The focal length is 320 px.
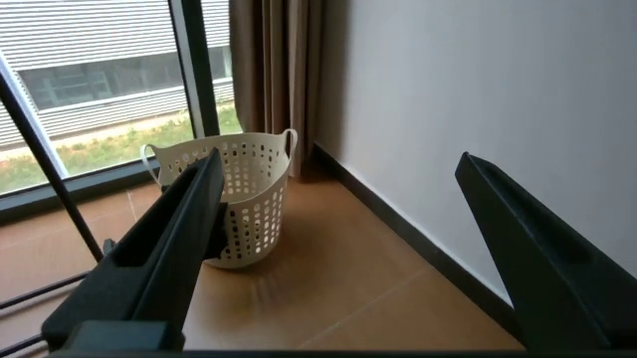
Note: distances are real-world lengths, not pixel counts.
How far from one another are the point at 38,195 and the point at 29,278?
1.041 feet

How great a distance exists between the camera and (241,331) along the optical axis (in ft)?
2.355

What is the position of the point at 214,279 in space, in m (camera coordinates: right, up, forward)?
(-0.260, -0.257, 0.815)

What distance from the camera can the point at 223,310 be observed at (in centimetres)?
74.8

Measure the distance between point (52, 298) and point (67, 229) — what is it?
23.5 centimetres

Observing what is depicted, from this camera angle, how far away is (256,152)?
3.619 feet

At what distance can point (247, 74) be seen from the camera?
1.139 metres

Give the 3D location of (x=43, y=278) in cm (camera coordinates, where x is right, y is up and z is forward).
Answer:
(-68.2, -25.0, 79.0)

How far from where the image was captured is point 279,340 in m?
0.708

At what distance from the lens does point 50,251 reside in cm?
85.1

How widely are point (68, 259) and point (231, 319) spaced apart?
18.96 inches

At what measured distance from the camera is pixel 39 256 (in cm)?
84.0

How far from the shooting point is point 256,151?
3.619 ft

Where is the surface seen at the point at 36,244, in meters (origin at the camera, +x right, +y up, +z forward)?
(-0.766, -0.179, 0.864)

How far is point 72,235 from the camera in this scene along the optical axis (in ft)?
2.968
